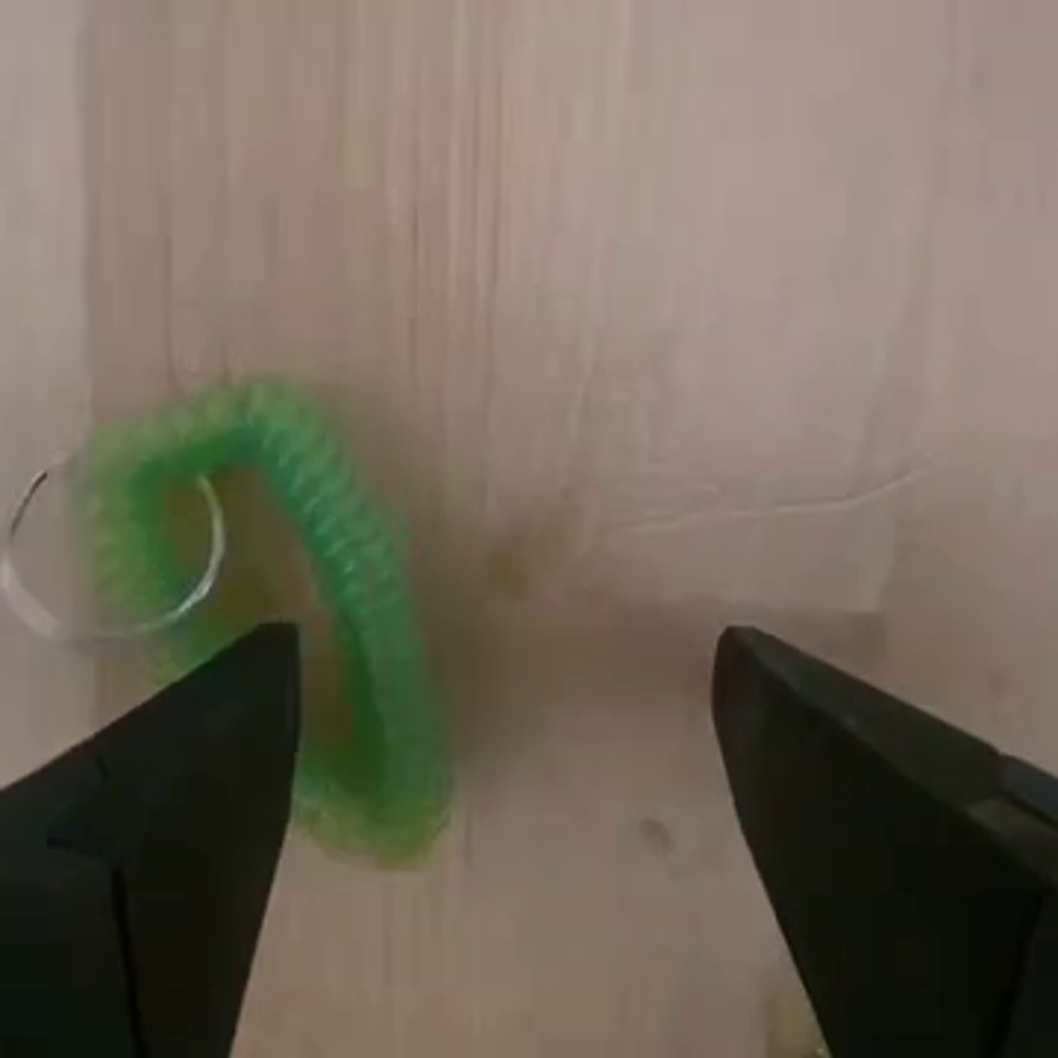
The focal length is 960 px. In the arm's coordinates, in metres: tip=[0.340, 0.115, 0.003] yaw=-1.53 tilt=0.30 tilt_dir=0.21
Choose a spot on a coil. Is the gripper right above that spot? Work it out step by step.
Coil: at (377, 747)
Where the gripper would land: (512, 682)
Error right in the image ≈ -0.016 m
Error up in the image ≈ -0.007 m
Image right, in the arm's axes = (cos(yaw), sin(yaw)) = (cos(-1.53), sin(-1.53)) = (0.041, -0.999)
Image up, in the arm's axes = (-sin(yaw), cos(yaw)) = (0.999, 0.041)
Move = error right · image right + error up · image up = -0.016 · (0.041, -0.999) + (-0.007) · (0.999, 0.041) = (-0.008, 0.016) m
Goal = tip + move = (0.340, 0.115) + (-0.008, 0.016) = (0.332, 0.131) m
Distance to move = √((-0.008)² + 0.016²) = 0.018 m
Lined up (within 0.02 m)? 0.018 < 0.02, so yes
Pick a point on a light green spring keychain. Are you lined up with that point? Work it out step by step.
Light green spring keychain: at (362, 636)
Where the gripper would land: (512, 682)
Error right in the image ≈ -0.018 m
Error up in the image ≈ 0.006 m
Image right, in the arm's axes = (cos(yaw), sin(yaw)) = (cos(-1.53), sin(-1.53)) = (0.041, -0.999)
Image up, in the arm's axes = (-sin(yaw), cos(yaw)) = (0.999, 0.041)
Move = error right · image right + error up · image up = -0.018 · (0.041, -0.999) + 0.006 · (0.999, 0.041) = (0.005, 0.018) m
Goal = tip + move = (0.340, 0.115) + (0.005, 0.018) = (0.345, 0.133) m
Distance to move = √(0.005² + 0.018²) = 0.019 m
Lined up (within 0.02 m)? 0.019 < 0.02, so yes
